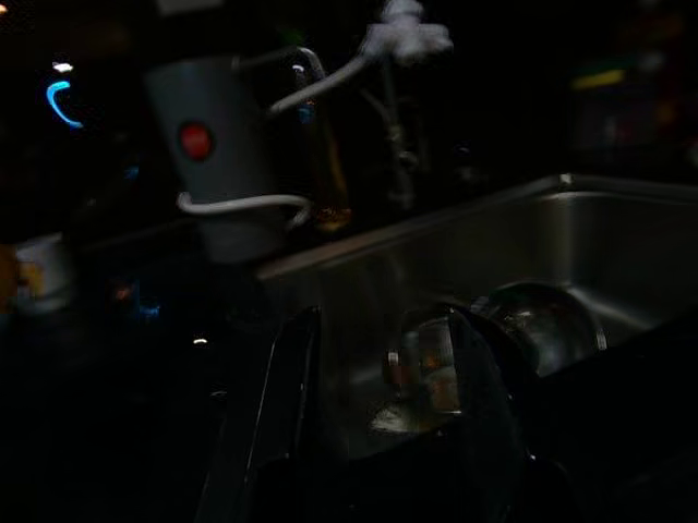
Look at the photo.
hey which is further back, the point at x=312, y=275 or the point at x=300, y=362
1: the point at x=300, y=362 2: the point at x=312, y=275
2: the point at x=312, y=275
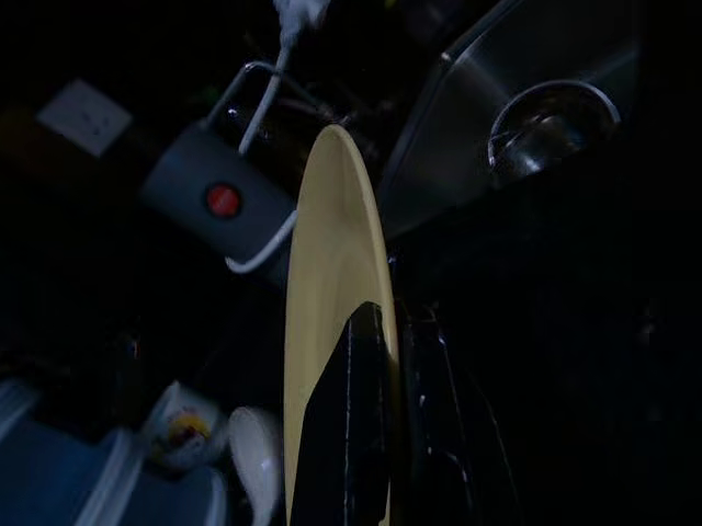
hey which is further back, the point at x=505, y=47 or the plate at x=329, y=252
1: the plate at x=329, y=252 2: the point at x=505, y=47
2: the point at x=505, y=47
